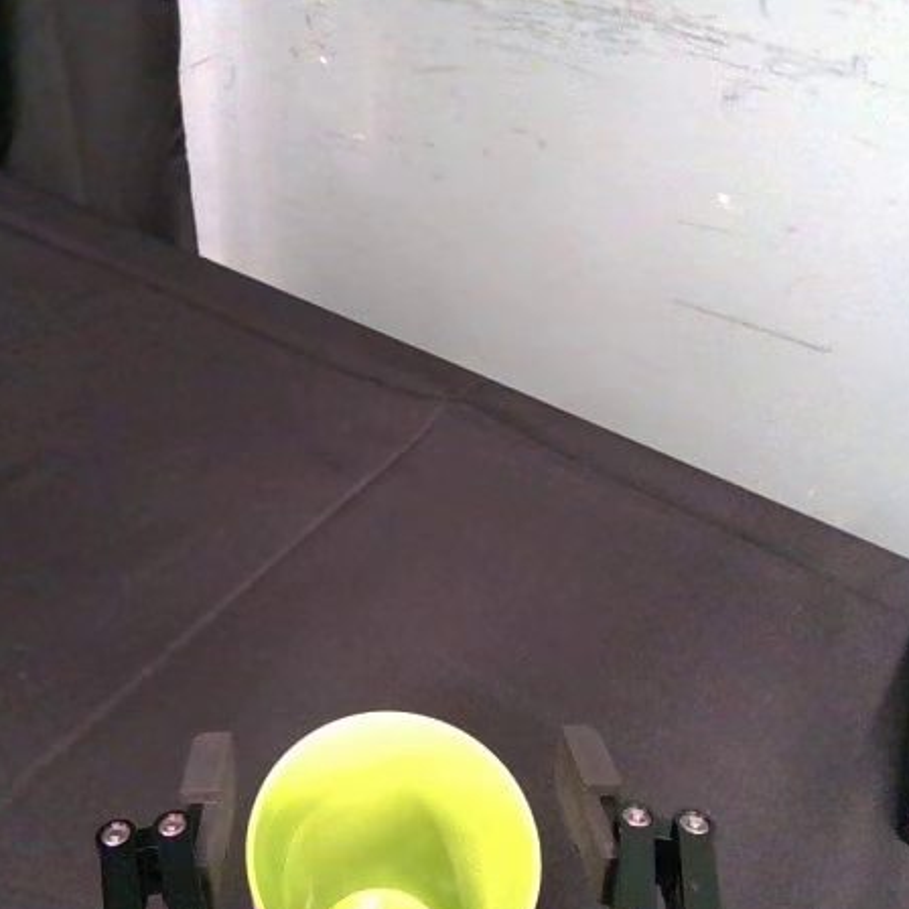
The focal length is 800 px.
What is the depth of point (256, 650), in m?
0.34
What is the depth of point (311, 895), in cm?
22.6
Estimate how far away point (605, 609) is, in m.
0.36
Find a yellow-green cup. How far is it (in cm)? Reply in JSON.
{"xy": [388, 814], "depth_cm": 22.3}
